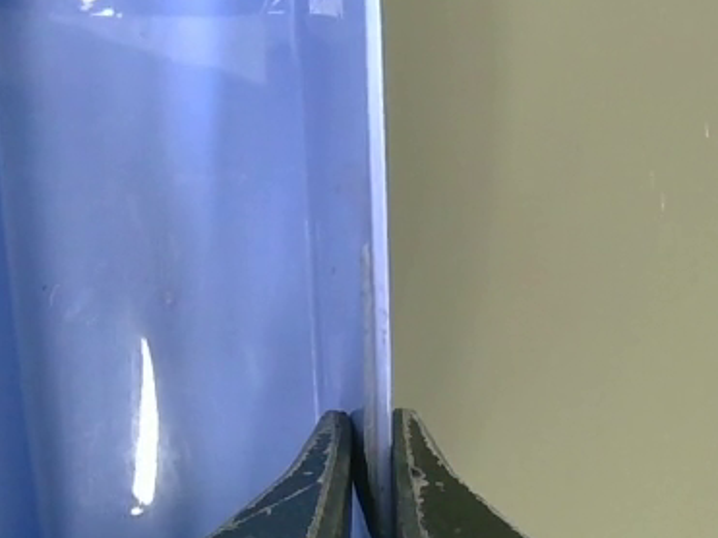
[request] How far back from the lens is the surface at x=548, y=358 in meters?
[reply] 0.238 meters.
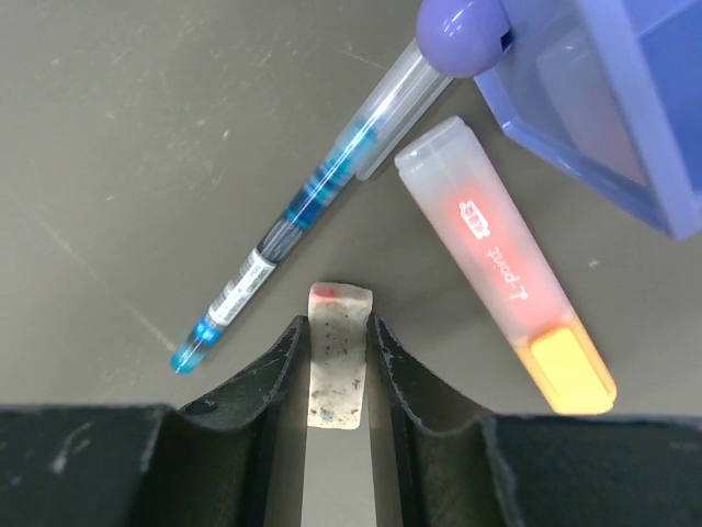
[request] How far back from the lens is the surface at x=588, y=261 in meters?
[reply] 0.142 meters.
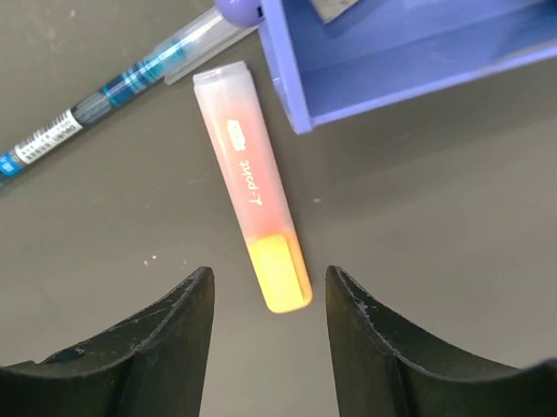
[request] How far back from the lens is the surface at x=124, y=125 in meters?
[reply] 0.181 meters.
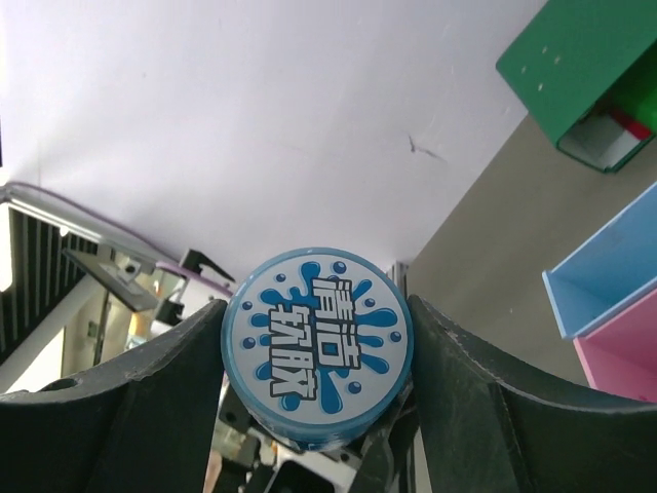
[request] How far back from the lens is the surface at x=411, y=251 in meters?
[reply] 0.937 meters.
